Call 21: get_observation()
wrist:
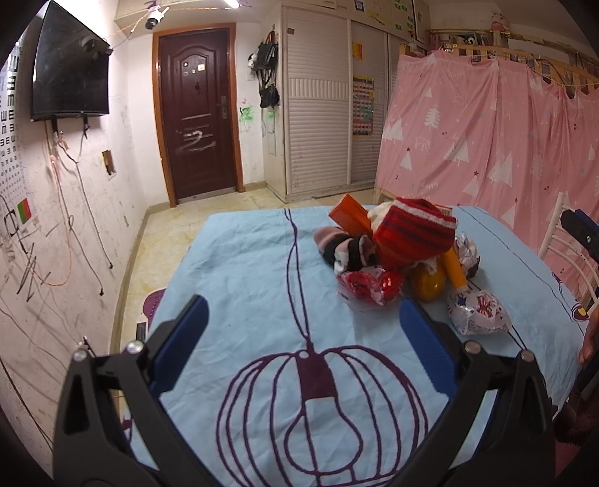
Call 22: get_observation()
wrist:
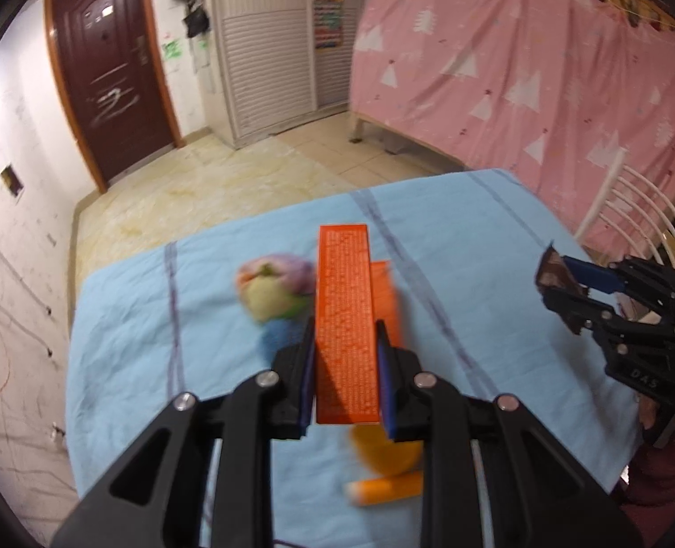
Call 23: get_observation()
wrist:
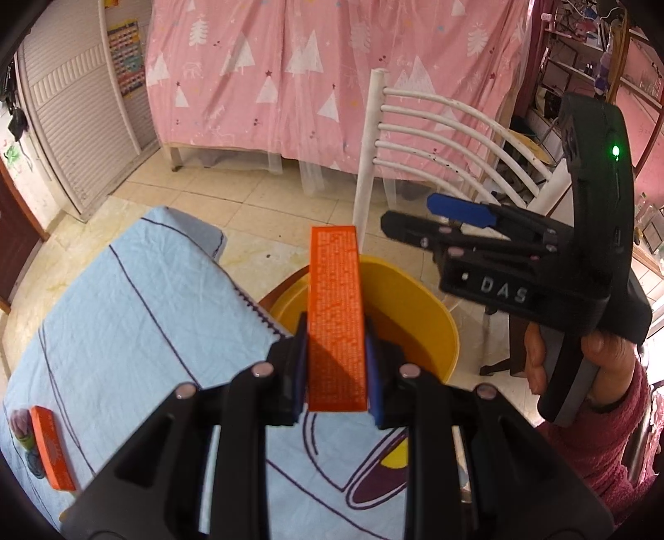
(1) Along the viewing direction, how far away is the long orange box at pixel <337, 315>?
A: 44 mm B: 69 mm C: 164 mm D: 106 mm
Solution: D: 106 mm
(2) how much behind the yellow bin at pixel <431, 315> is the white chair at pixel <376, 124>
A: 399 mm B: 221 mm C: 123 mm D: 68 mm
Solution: D: 68 mm
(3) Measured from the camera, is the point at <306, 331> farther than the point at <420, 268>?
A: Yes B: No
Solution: B: No
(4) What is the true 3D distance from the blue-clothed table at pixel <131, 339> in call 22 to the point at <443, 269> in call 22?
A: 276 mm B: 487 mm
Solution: A: 276 mm
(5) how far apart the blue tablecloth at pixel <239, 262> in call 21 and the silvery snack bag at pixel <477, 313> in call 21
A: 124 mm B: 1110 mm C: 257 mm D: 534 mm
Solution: C: 257 mm
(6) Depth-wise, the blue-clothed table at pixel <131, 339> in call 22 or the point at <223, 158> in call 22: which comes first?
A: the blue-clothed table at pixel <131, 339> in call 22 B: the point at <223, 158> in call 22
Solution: A: the blue-clothed table at pixel <131, 339> in call 22
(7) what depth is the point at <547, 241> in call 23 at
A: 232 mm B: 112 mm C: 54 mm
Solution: B: 112 mm
